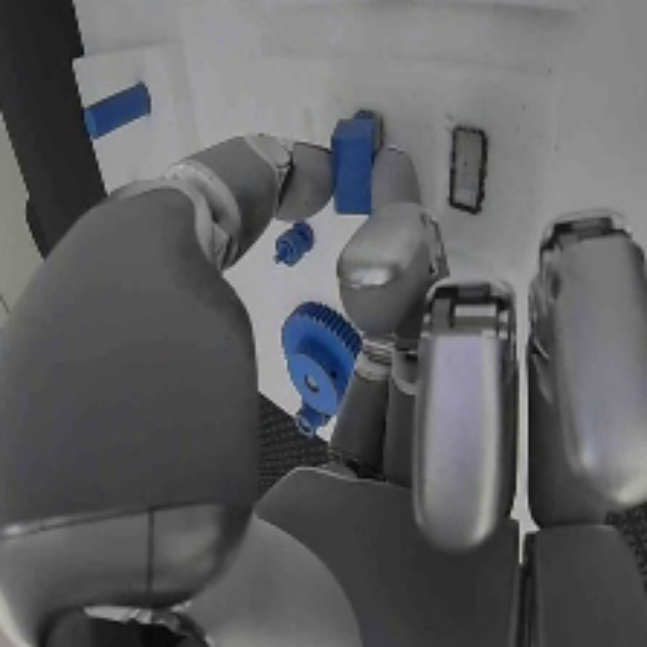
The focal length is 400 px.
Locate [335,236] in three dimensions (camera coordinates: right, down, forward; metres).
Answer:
(0.005, -0.032, 0.177)

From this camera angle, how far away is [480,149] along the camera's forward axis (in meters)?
0.106

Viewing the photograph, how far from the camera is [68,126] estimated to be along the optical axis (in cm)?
34.2

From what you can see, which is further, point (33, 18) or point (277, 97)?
point (33, 18)

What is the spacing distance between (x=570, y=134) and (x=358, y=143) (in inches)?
2.52

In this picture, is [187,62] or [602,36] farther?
[187,62]

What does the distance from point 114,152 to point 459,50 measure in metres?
0.259

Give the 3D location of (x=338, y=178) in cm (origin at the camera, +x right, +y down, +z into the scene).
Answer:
(0.5, -3.7, 12.0)

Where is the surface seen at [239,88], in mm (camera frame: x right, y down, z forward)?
(-39, -86, 163)

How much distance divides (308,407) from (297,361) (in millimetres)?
34

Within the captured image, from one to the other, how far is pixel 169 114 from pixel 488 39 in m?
0.168

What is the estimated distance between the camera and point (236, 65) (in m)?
0.156

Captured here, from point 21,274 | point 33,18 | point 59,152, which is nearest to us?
point 33,18

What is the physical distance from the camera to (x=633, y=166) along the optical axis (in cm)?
8.5

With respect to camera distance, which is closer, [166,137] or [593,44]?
[593,44]

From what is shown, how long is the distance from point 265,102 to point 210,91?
0.145 ft

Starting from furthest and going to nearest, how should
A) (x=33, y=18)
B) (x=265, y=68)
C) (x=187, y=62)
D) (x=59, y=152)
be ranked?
(x=59, y=152) → (x=33, y=18) → (x=187, y=62) → (x=265, y=68)

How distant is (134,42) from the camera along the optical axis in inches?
7.75

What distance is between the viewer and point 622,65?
7.5 centimetres

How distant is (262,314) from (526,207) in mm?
176

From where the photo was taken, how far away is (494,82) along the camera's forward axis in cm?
9.5

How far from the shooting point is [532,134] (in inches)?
3.76

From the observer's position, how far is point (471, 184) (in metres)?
0.114
